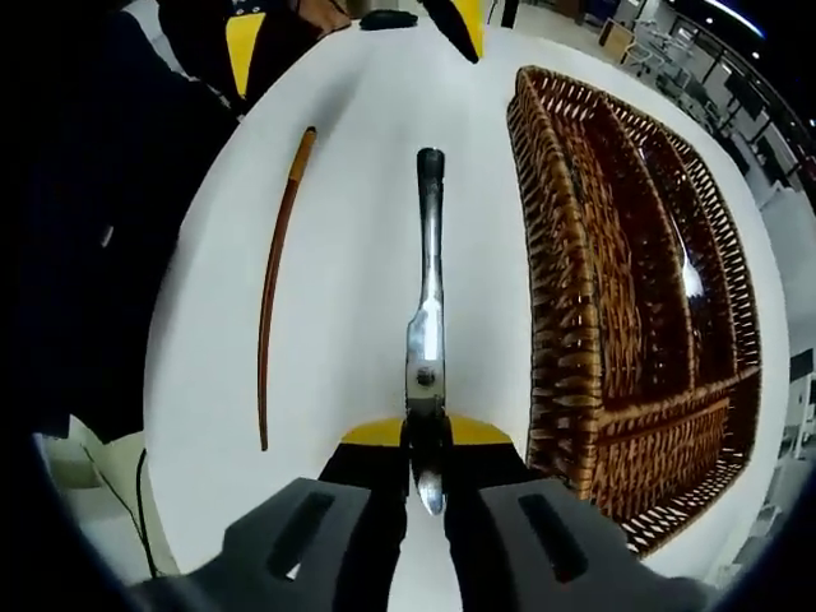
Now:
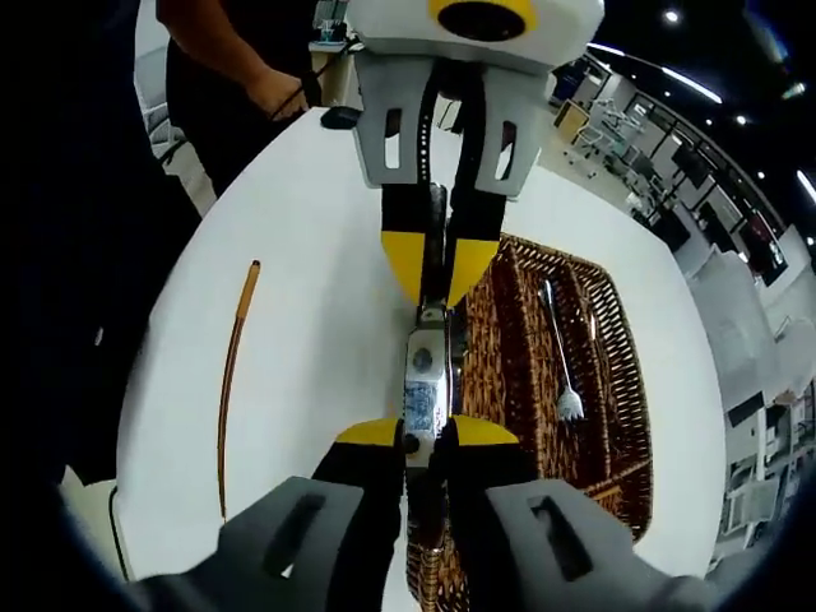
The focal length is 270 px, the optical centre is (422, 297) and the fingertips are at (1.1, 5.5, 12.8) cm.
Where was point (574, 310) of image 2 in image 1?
[676, 179]
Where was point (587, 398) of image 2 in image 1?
[706, 276]
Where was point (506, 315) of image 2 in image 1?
[614, 168]
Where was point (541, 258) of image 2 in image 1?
[632, 121]
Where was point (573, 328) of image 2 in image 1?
[679, 197]
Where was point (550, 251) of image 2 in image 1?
[641, 115]
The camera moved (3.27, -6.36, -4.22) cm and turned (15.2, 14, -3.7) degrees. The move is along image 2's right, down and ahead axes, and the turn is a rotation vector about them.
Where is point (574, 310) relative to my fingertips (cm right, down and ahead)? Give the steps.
Match in image 1: (676, 179)
Lens distortion: too large to triangulate
Depth by eye ≈ 26.3 cm
Right of the camera ≈ 16.6 cm
Down from the camera ≈ 1.4 cm
Offset = (right, down, depth) − fingertips = (16.6, 1.4, 26.3) − (1.1, 5.5, 12.8) = (15.5, -4.1, 13.5) cm
Between the fingers? no
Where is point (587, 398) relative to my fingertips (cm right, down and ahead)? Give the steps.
Match in image 1: (706, 276)
Lens distortion: too large to triangulate
Depth by eye ≈ 21.6 cm
Right of the camera ≈ 16.1 cm
Down from the camera ≈ 10.0 cm
Offset = (right, down, depth) − fingertips = (16.1, 10.0, 21.6) − (1.1, 5.5, 12.8) = (15.0, 4.5, 8.8) cm
Between the fingers? no
